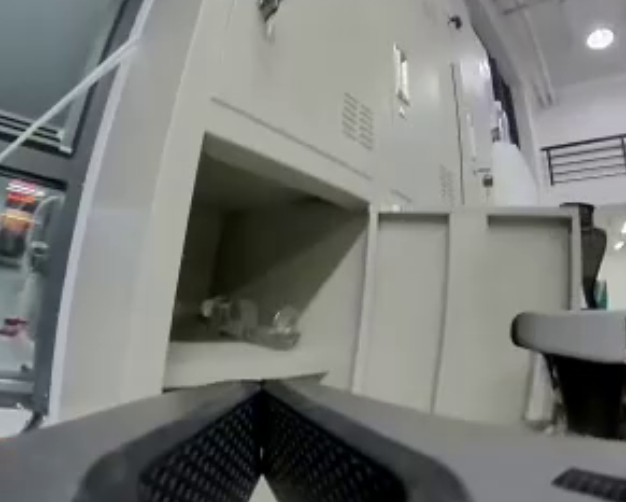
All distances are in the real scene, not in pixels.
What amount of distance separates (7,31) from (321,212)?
3.590ft

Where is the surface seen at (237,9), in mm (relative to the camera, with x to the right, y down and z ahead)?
(-71, -247, 272)

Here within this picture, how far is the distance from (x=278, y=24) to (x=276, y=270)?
1.258ft

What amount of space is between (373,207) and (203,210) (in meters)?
0.409

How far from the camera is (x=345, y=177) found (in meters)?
0.388

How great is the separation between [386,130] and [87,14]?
1.078 metres

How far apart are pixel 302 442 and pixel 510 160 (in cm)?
108.3

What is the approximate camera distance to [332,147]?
14.67 inches

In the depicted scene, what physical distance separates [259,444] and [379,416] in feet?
0.158

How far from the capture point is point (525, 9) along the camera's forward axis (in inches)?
150.72

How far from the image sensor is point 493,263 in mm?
382

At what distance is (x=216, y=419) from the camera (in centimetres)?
8.8

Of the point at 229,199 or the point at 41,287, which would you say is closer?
the point at 229,199

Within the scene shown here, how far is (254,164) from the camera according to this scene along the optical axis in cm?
31.1

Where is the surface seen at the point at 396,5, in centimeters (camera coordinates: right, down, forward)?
(18.3, -47.8, 53.9)

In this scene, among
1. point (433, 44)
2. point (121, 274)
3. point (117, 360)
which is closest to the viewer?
point (117, 360)

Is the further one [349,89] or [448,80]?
[448,80]

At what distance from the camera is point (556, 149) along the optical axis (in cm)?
532.8

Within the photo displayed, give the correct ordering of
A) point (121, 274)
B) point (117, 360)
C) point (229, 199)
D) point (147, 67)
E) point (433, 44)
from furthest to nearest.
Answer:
point (433, 44), point (229, 199), point (147, 67), point (121, 274), point (117, 360)

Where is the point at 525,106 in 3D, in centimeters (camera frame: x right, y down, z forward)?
(403.9, -253.2, 527.2)

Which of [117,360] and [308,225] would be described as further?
[308,225]

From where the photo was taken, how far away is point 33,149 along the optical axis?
0.637 m

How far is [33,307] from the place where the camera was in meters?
0.695
